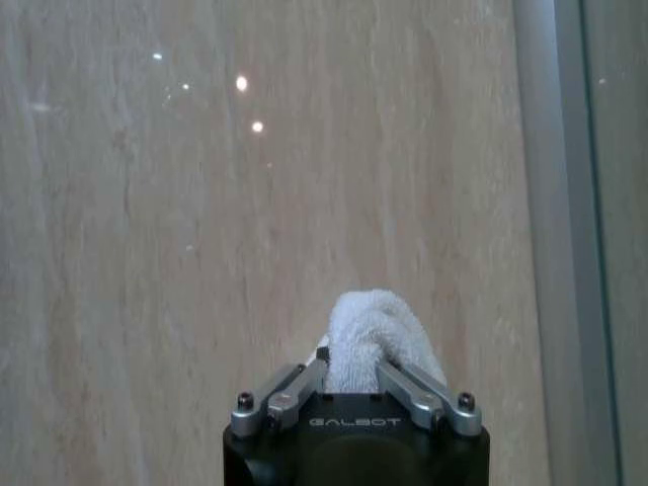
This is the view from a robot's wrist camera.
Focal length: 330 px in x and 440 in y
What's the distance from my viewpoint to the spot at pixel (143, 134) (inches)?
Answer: 10.6
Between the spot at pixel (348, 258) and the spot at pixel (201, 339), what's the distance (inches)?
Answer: 5.2
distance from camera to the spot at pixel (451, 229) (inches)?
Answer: 11.3
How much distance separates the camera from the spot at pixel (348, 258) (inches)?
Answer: 11.1
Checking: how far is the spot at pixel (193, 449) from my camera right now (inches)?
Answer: 10.7
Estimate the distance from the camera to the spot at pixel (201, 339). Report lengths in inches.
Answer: 10.7
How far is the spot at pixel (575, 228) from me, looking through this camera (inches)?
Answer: 10.3
